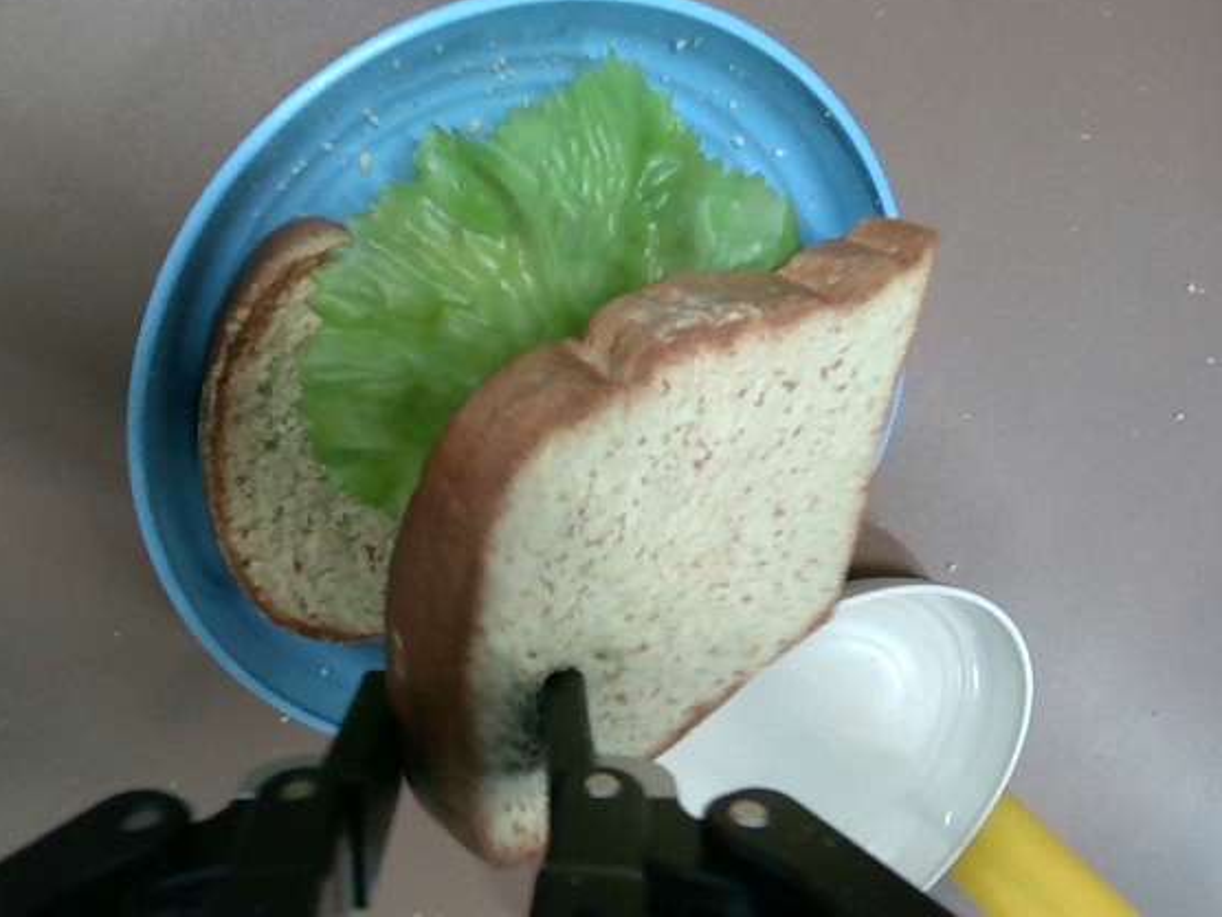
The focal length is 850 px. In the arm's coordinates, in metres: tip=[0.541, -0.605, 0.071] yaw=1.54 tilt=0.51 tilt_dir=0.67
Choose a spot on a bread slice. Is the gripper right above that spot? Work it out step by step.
Bread slice: at (634, 515)
Going straight down, the gripper lands at: (472, 721)
Offset right in the image ≈ 0.028 m
Offset up in the image ≈ 0.047 m
Image right, in the arm's axes = (cos(yaw), sin(yaw)) = (cos(1.54), sin(1.54)) = (0.031, 1.000)
Image up, in the arm's axes = (-sin(yaw), cos(yaw)) = (-1.000, 0.031)
Move = offset right · image right + offset up · image up = 0.028 · (0.031, 1.000) + 0.047 · (-1.000, 0.031) = (-0.046, 0.029) m
Target = tip + move = (0.541, -0.605) + (-0.046, 0.029) = (0.495, -0.576) m
Length of the move = √((-0.046)² + 0.029²) = 0.054 m
Lined up (within 0.02 m)? 0.054 ≥ 0.02, so no
